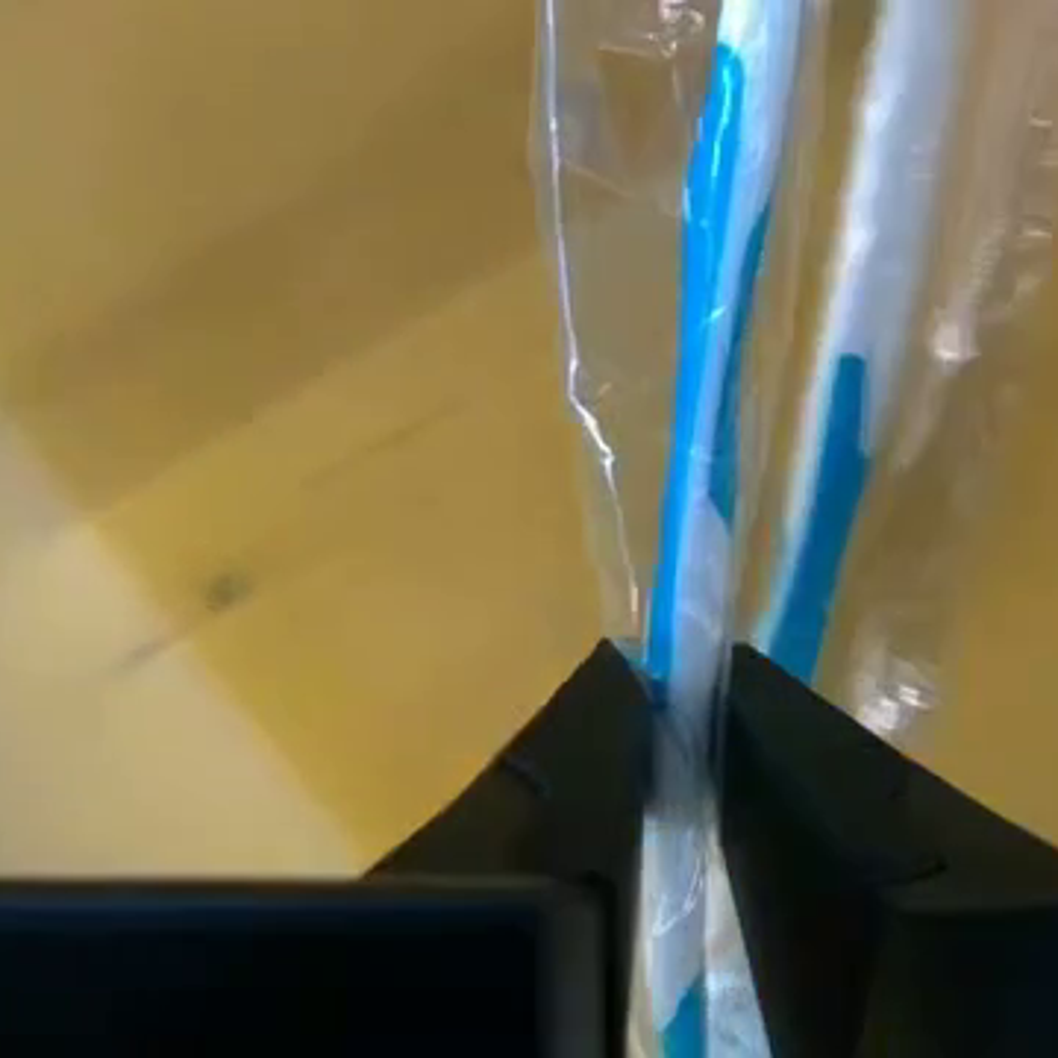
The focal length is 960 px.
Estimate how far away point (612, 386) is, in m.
0.12
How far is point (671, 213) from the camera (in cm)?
11.2
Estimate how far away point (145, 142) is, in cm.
10.8
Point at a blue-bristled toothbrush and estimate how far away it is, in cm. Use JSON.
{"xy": [912, 63], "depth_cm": 10.8}
